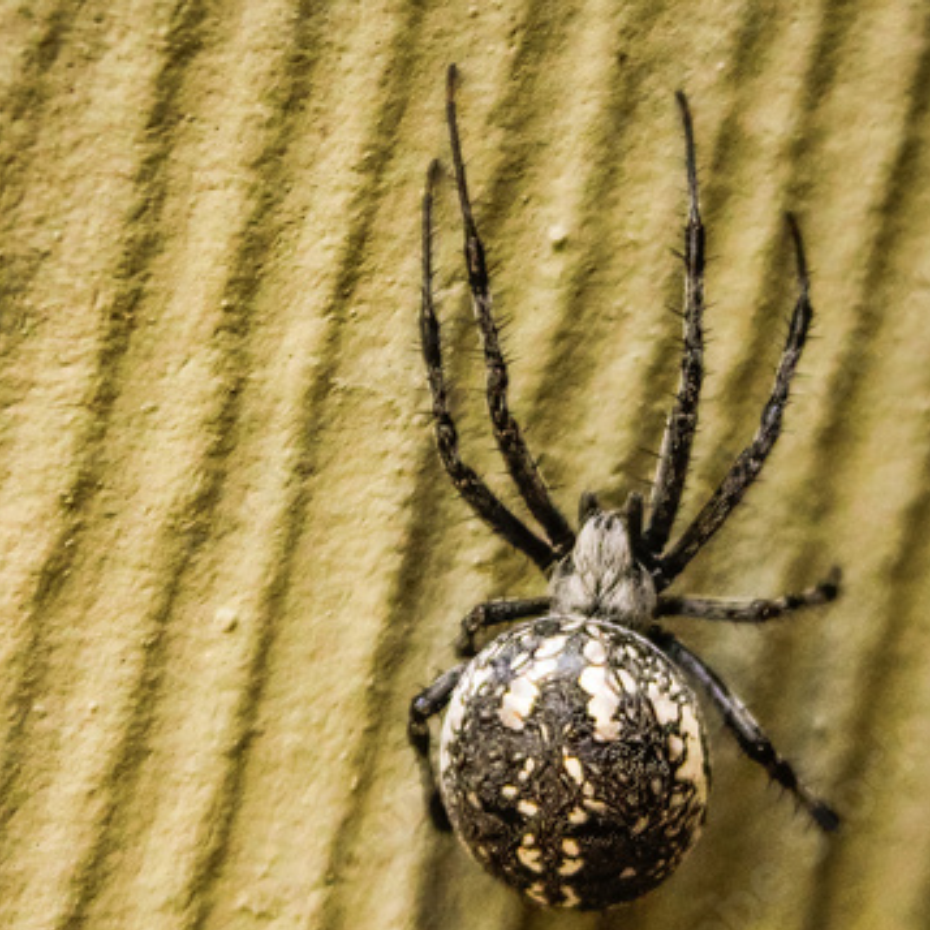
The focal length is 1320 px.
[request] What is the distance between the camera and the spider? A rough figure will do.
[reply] 69 mm.
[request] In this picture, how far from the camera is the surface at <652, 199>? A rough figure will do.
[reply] 78 mm.
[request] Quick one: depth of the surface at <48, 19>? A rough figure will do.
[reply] 70 mm.
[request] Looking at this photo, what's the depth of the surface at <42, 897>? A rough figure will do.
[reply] 76 mm.
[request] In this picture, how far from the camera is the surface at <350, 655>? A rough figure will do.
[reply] 79 mm.
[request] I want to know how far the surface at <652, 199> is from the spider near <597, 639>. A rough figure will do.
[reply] 28 mm.
